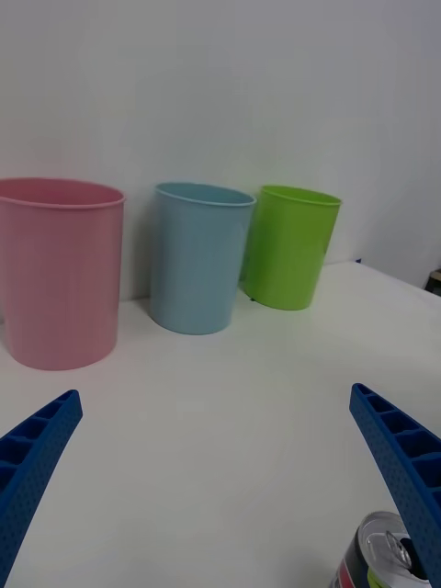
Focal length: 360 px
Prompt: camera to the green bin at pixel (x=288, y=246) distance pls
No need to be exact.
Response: 69 cm

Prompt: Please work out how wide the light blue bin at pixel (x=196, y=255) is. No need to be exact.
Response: 15 cm

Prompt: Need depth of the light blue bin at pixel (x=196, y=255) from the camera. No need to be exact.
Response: 55 cm

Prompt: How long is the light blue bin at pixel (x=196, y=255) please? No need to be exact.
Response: 27 cm

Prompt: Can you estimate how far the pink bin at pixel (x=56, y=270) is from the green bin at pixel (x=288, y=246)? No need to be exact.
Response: 42 cm

